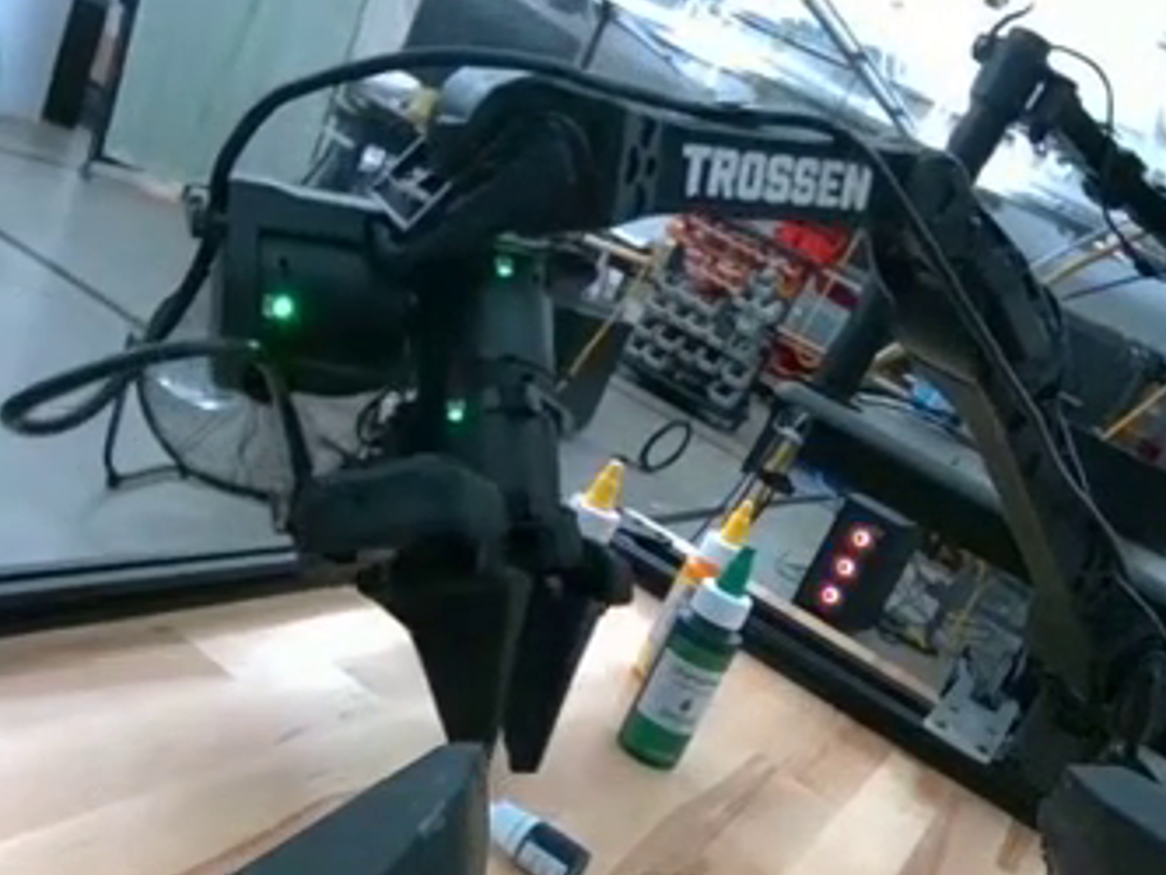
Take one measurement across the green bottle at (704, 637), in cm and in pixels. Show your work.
True span ≈ 12.4 cm
Edges: (642, 761), (749, 548)
Span in the image = √((749 - 642)² + (761 - 548)²) = 238 px
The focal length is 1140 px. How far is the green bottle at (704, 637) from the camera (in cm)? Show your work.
Depth = focal length × true span / span in the image = 1140 × 12.4 / 238 = 59.4 cm
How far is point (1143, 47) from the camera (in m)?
4.179
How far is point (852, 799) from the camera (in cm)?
69.2
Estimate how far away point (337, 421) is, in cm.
44.9
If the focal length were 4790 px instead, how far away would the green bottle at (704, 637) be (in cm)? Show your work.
Depth = focal length × true span / span in the image = 4790 × 12.4 / 238 = 249.6 cm
